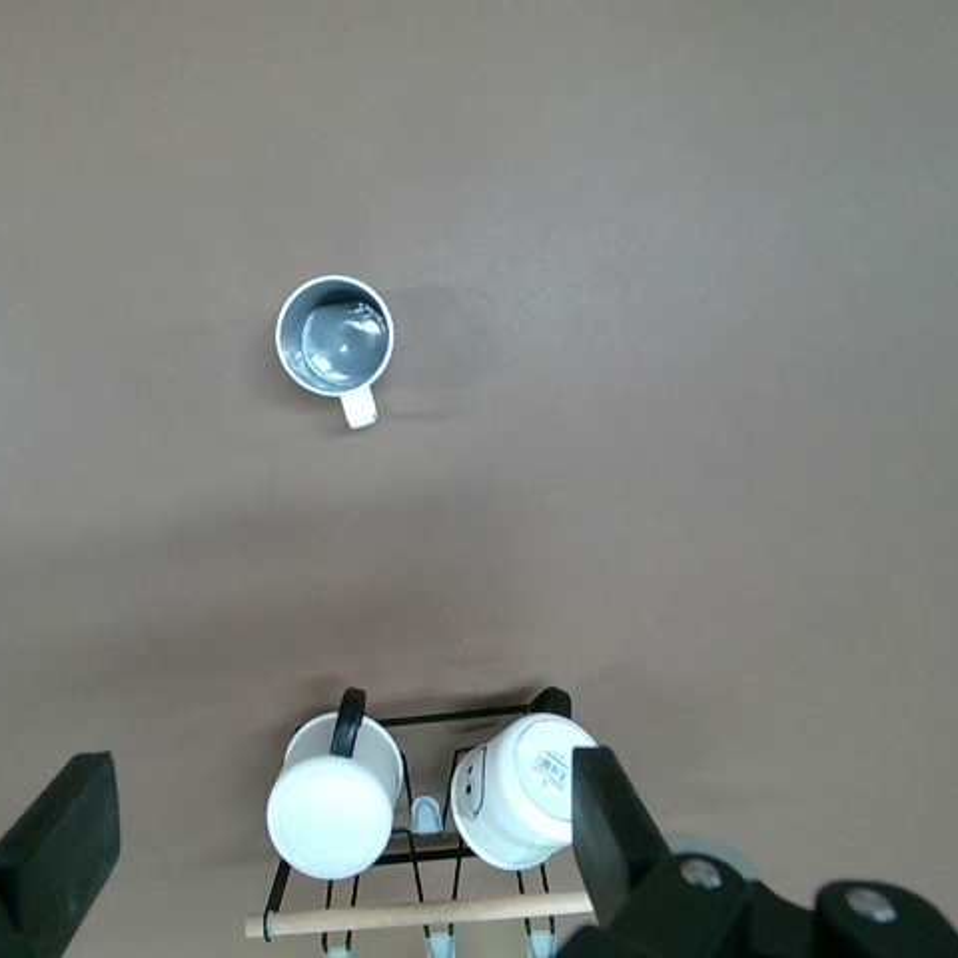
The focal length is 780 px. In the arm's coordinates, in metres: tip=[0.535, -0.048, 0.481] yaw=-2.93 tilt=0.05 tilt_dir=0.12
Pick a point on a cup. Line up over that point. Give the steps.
Cup: at (513, 783)
Where the gripper would land: (409, 489)
Offset right in the picture ≈ 0.072 m
Offset up in the picture ≈ -0.179 m
Picture right, in the arm's axes = (cos(yaw), sin(yaw)) = (cos(-2.93), sin(-2.93)) = (-0.978, -0.210)
Picture up, in the arm's axes = (-sin(yaw), cos(yaw)) = (0.210, -0.978)
Move = offset right * picture right + offset up * picture up = 0.072 * (-0.978, -0.210) + (-0.179) * (0.210, -0.978) = (-0.108, 0.160) m
Goal = tip + move = (0.535, -0.048) + (-0.108, 0.160) = (0.427, 0.112) m
Distance to move = sqrt((-0.108)^2 + 0.160^2) = 0.193 m
Lined up before moving (within 0.02 m)? 0.193 >= 0.02, so no
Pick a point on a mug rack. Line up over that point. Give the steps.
Mug rack: at (428, 823)
Where the gripper would land: (409, 489)
Offset right in the picture ≈ 0.014 m
Offset up in the picture ≈ -0.218 m
Picture right, in the arm's axes = (cos(yaw), sin(yaw)) = (cos(-2.93), sin(-2.93)) = (-0.978, -0.210)
Picture up, in the arm's axes = (-sin(yaw), cos(yaw)) = (0.210, -0.978)
Move = offset right * picture right + offset up * picture up = 0.014 * (-0.978, -0.210) + (-0.218) * (0.210, -0.978) = (-0.059, 0.210) m
Goal = tip + move = (0.535, -0.048) + (-0.059, 0.210) = (0.476, 0.162) m
Distance to move = sqrt((-0.059)^2 + 0.210^2) = 0.218 m
Lined up before moving (within 0.02 m)? 0.218 >= 0.02, so no
